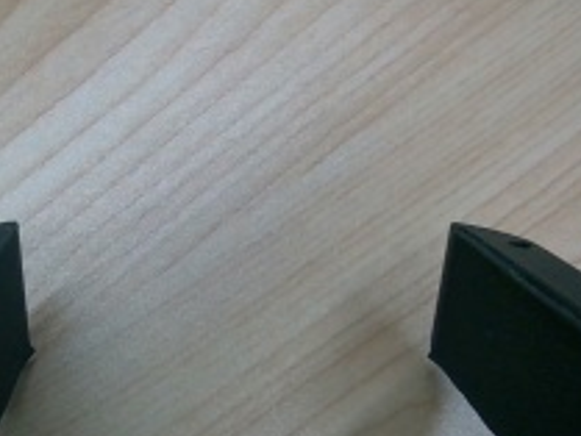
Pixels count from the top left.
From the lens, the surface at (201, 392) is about 10.0 cm away.
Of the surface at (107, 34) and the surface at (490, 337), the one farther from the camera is the surface at (107, 34).
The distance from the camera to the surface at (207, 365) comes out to 10.2 cm.
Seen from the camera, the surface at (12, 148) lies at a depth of 11.3 cm.
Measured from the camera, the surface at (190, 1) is 13.9 cm away.
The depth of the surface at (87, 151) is 11.6 cm.
